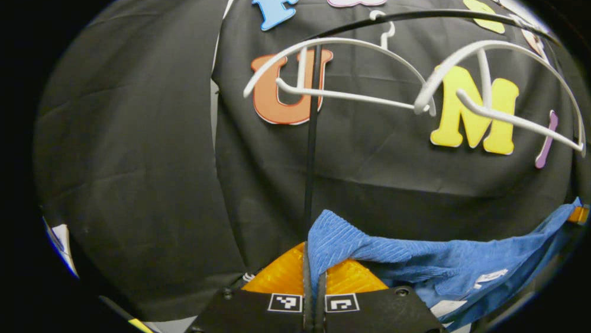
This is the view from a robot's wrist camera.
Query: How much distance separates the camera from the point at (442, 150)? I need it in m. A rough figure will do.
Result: 0.44 m.
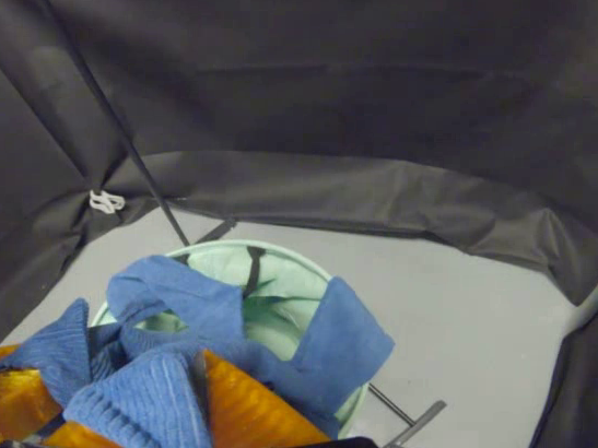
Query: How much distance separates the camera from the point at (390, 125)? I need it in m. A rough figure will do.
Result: 0.72 m.
